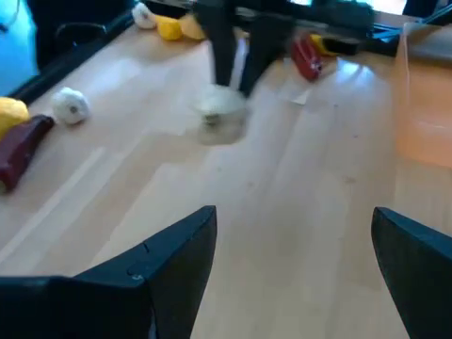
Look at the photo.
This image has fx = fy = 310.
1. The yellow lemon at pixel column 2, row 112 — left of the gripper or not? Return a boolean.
true
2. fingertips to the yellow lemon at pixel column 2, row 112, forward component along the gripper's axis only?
roughly 28.0 centimetres
